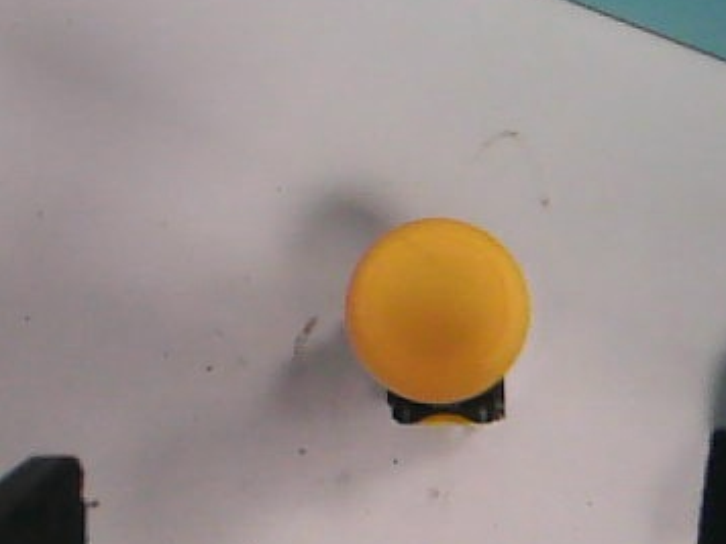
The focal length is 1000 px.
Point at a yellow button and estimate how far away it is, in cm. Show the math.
Position in the image: (437, 302)
Edge pixels: (438, 219), (438, 402)
Apparent size = 402 − 219 = 183 px
Real size ≈ 3.8 cm
Depth = focal length × real size ÷ apparent size = 1000 × 3.8 ÷ 183 = 20.8 cm
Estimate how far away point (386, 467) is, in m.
0.27
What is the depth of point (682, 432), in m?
0.26
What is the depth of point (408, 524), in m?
0.26
